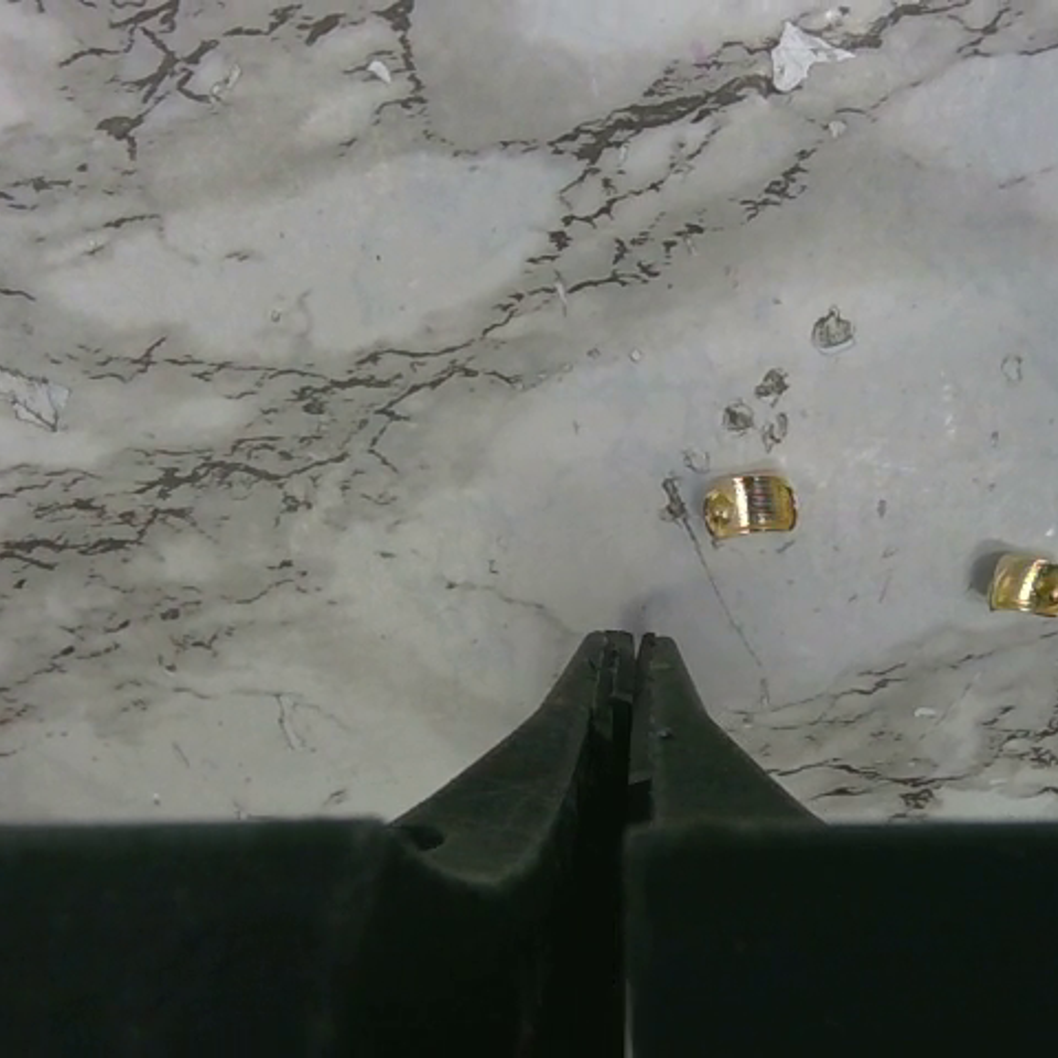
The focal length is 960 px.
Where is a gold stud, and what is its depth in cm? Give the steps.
Position in the image: (746, 497)
Opposite edges: (705, 511), (794, 498)
Size in the image = sqrt((794 - 705)**2 + (511 - 498)**2) = 90 px
Real size ~ 1.4 cm
Depth = focal length * real size / size in the image = 960 * 1.4 / 90 = 14.9 cm
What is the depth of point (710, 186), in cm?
13.4
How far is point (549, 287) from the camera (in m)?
0.139
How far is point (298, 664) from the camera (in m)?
0.160
